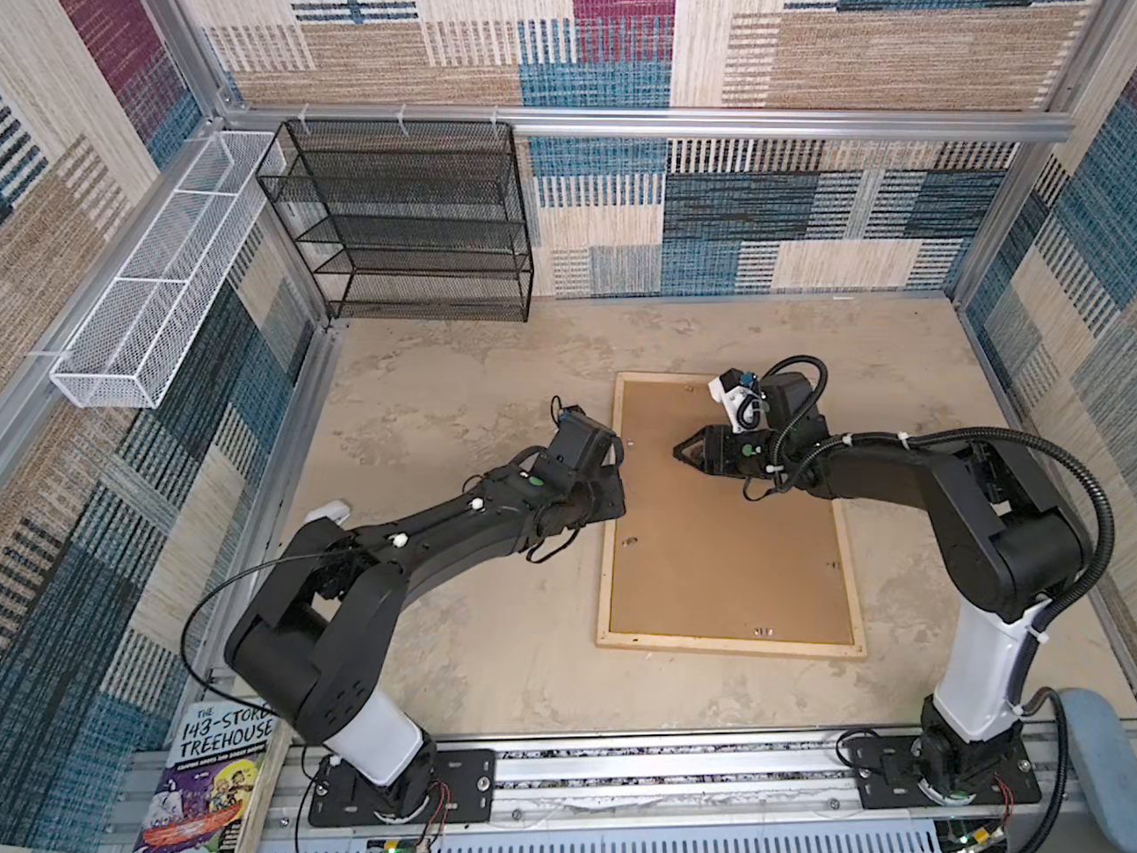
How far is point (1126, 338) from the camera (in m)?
0.875
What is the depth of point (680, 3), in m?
0.863
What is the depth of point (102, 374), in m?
0.693
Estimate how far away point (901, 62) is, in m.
0.935
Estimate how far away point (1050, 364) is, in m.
1.030
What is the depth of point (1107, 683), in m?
0.825
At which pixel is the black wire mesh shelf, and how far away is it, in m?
(390, 220), 1.125 m
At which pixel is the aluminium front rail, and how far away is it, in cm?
(1135, 800), 70.9 cm
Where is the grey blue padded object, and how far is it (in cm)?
(1116, 787), 71.6 cm
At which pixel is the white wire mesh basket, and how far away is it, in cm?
(129, 348), 71.4 cm
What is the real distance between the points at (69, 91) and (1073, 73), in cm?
123.5
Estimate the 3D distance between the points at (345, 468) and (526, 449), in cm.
43.9
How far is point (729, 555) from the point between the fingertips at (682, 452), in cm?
15.8
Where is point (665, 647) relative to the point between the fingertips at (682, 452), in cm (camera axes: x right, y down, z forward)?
-3.4, 22.9, -13.1
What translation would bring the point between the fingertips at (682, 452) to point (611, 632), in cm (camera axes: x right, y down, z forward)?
-10.1, 21.0, -13.2
